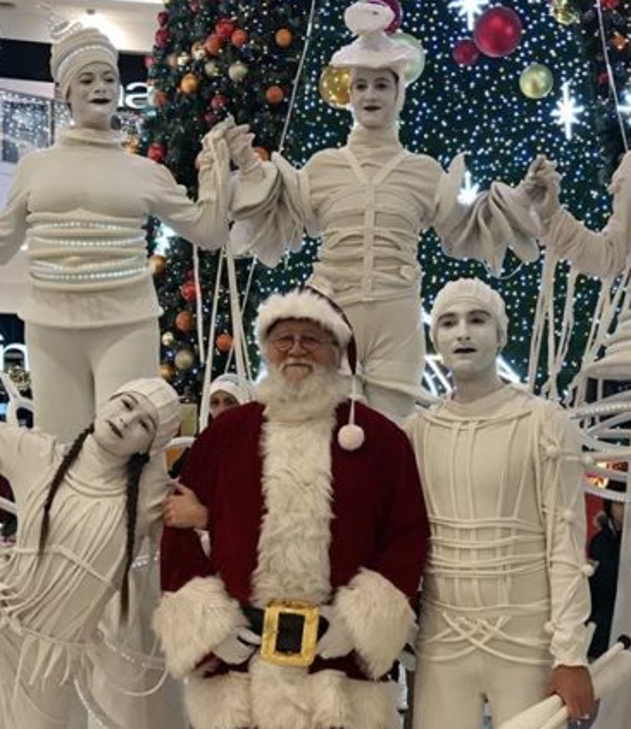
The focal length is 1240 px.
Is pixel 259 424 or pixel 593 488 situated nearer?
pixel 259 424

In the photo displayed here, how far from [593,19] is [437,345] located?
3026 millimetres

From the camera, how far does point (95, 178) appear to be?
3776 mm

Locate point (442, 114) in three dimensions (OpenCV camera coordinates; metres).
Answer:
(0.58, -1.15, 5.70)

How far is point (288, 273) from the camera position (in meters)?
5.72

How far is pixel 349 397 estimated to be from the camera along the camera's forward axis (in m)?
3.11

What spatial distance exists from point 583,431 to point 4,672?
175cm

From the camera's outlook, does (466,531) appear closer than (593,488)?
Yes

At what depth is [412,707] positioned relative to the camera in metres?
3.14

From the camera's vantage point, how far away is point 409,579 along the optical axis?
2.93m

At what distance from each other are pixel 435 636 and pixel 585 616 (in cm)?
37

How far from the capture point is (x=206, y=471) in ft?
10.1

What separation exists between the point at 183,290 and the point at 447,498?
9.70ft

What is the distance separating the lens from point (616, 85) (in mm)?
5509

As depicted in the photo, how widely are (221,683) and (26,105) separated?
43.2 feet

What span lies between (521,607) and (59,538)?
1.14 m

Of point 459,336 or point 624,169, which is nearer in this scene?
point 459,336

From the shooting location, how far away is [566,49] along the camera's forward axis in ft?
18.3

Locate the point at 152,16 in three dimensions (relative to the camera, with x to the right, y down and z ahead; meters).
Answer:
(-2.29, -4.90, 17.54)

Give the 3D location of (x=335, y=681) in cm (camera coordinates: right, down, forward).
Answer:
(5, 74, 289)

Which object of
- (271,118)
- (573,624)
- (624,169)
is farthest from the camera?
(271,118)

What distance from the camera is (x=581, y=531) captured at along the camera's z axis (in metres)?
2.98

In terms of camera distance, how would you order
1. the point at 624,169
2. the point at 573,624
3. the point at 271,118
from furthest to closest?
the point at 271,118, the point at 624,169, the point at 573,624
